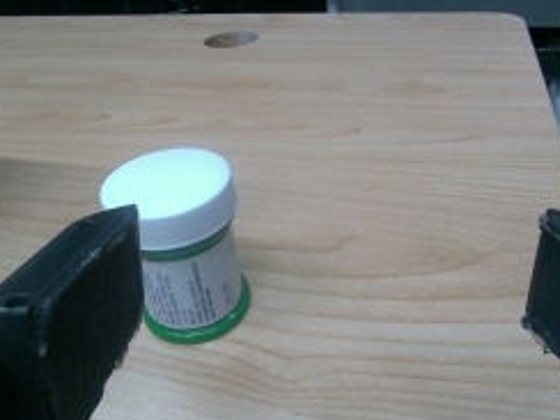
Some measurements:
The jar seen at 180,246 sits 15 centimetres from the camera.
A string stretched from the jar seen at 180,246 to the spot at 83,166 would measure 16 centimetres.
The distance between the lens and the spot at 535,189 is 23 centimetres.
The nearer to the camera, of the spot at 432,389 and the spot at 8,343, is the spot at 8,343.
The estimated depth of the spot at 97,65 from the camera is 42 centimetres.
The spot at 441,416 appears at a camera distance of 14 centimetres.
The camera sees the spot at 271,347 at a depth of 17 centimetres.
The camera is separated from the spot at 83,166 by 28 centimetres.
